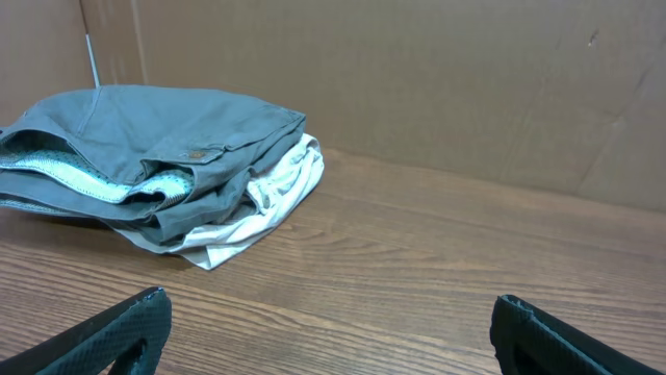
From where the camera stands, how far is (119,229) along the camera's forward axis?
0.325 meters

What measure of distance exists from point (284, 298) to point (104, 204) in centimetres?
18.5

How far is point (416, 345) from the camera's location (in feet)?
0.949

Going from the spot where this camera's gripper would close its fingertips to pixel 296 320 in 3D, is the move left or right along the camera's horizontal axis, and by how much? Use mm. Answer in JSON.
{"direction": "left", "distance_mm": 32}

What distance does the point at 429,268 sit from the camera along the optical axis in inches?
14.89

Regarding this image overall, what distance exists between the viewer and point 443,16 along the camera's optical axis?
1.628ft

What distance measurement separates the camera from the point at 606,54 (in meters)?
0.495

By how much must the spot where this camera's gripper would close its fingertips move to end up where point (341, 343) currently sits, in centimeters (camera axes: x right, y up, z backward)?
(0.7, -9.5, -18.6)

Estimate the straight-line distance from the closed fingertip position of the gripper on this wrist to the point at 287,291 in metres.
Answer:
0.238

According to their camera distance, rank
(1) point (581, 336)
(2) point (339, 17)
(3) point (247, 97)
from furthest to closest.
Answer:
(2) point (339, 17), (3) point (247, 97), (1) point (581, 336)

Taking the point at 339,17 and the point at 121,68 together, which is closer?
the point at 339,17

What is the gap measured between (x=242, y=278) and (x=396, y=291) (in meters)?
0.153

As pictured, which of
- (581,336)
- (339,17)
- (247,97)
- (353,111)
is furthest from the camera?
(353,111)

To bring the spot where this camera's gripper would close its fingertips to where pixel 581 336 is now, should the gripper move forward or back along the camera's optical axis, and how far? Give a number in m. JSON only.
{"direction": "back", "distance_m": 0.027}

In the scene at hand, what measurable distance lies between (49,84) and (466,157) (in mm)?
732

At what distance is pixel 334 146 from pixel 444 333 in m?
0.398

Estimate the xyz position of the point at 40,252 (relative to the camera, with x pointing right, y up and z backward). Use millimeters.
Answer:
(-277, -60, -315)

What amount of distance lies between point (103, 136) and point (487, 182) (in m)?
0.574

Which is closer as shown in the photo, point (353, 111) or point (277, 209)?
point (277, 209)

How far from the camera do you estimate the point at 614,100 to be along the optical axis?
1.723 feet

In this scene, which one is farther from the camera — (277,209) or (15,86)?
(15,86)

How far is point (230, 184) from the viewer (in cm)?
34.8

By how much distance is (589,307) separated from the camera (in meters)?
0.361

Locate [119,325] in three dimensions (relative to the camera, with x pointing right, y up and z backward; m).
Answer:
(-0.047, -0.030, -0.073)

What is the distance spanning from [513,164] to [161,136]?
1.820 ft

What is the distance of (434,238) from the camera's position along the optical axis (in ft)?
1.411

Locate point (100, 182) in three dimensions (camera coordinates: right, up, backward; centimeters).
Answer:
(-22.1, 0.5, -31.7)
